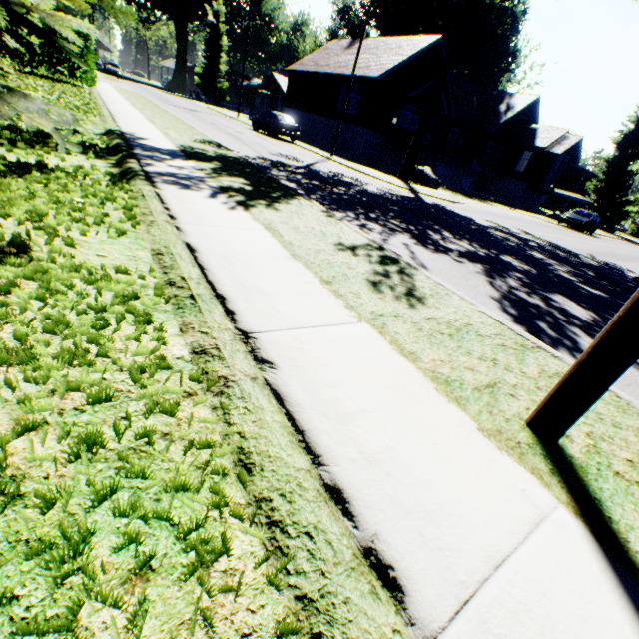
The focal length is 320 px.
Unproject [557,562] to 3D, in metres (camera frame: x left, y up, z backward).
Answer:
(-1.08, -1.10, -1.45)

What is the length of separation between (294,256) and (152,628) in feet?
10.9

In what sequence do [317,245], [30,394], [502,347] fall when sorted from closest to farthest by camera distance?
[30,394] < [502,347] < [317,245]

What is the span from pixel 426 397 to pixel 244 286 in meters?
1.78

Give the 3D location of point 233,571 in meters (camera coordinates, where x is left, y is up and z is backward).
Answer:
(0.31, -0.92, -1.16)

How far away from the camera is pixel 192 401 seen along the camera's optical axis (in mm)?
1777

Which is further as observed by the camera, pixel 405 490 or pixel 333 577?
pixel 405 490

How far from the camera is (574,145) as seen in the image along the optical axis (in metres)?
33.8

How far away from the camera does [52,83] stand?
13.9 meters

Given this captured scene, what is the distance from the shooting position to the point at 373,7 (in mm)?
48406

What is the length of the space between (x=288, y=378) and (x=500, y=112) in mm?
43372

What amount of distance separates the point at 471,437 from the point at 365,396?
2.28ft

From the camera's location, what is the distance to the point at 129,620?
38.5 inches

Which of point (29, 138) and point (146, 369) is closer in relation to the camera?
point (146, 369)

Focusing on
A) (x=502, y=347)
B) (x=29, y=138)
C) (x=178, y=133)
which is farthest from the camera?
(x=178, y=133)

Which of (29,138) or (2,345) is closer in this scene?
(2,345)

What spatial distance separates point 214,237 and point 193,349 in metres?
1.98

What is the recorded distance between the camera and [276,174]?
9562mm

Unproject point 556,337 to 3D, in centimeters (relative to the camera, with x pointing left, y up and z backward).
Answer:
(-310, -24, -418)

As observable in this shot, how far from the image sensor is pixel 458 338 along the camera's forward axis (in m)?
3.11

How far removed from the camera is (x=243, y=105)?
2534 inches

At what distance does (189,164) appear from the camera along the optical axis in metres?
6.82

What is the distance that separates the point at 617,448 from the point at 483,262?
205 inches
